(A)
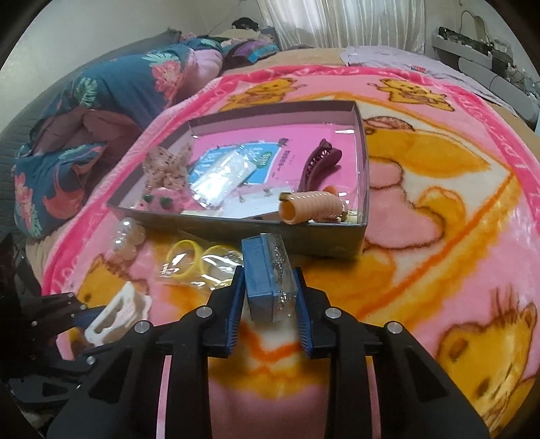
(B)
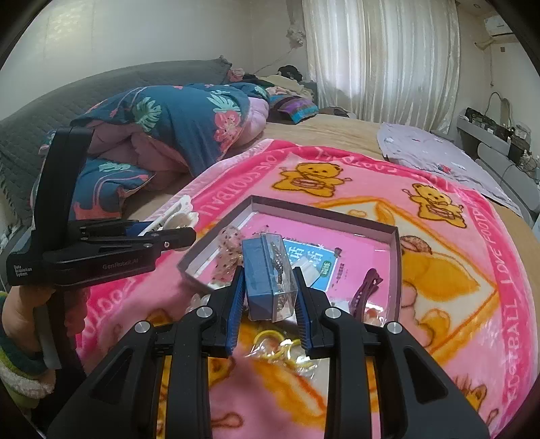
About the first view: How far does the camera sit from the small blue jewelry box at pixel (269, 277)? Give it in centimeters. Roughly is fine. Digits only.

10

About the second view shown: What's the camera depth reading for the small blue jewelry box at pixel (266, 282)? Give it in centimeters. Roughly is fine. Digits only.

10

